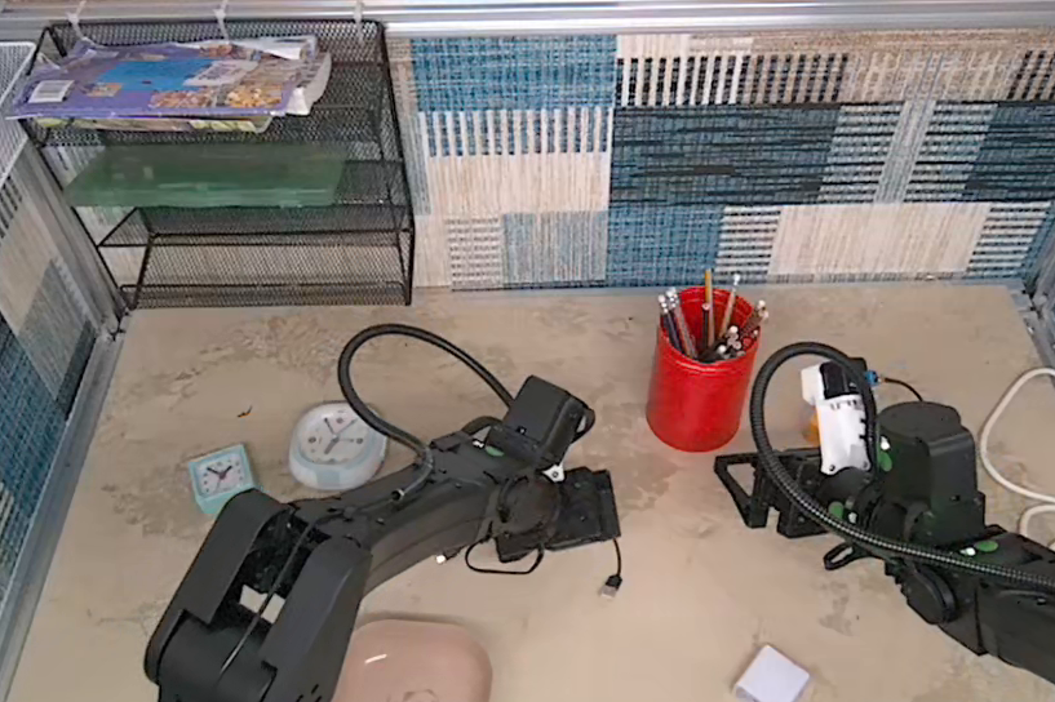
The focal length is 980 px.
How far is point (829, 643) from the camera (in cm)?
94.0
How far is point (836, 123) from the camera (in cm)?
109.9
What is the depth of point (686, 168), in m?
1.138
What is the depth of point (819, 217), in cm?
120.1
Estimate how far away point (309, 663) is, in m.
0.528
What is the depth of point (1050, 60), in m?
1.034
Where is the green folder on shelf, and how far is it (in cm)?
(115, 174), 101.5 cm
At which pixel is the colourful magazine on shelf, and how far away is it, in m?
(178, 79), 0.843 m
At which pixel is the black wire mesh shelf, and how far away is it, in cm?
(315, 200), 96.2 cm
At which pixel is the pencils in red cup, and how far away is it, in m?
(708, 333), 1.036 m
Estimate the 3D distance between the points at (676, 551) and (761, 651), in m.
0.137
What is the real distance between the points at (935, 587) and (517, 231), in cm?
69.8
